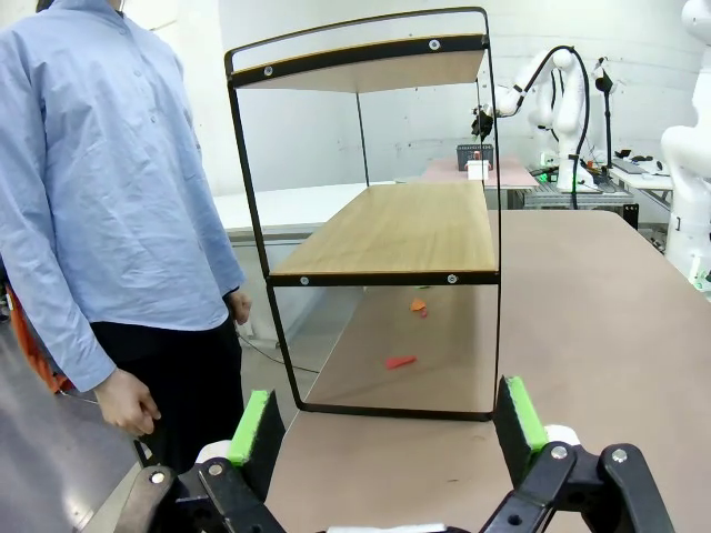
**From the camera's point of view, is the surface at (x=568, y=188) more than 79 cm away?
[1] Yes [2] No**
[1] Yes

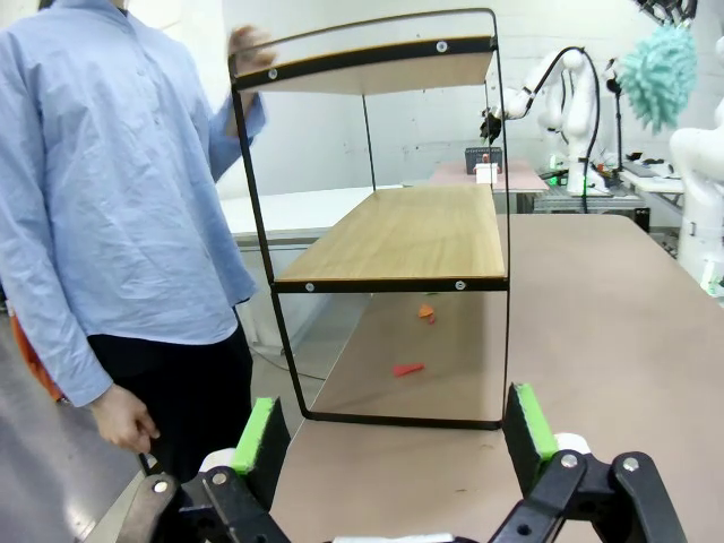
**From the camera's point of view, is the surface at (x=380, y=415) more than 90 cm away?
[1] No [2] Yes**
[1] No

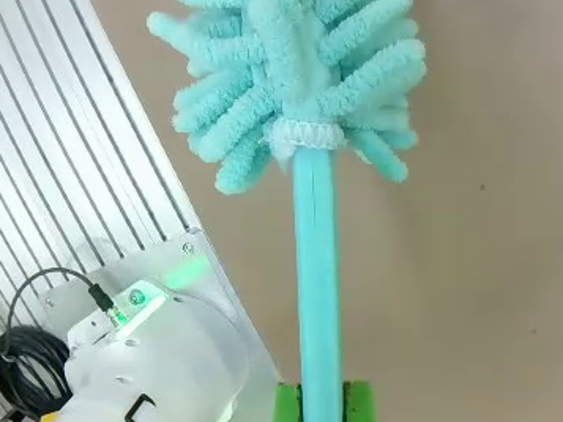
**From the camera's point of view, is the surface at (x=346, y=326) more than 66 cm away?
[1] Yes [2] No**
[2] No

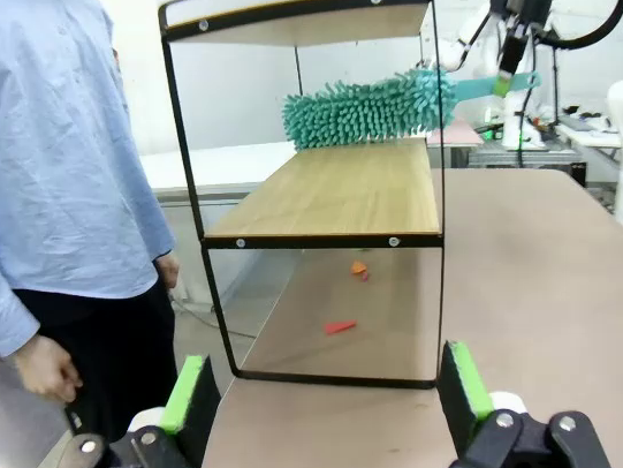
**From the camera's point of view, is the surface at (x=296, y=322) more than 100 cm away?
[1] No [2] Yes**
[1] No

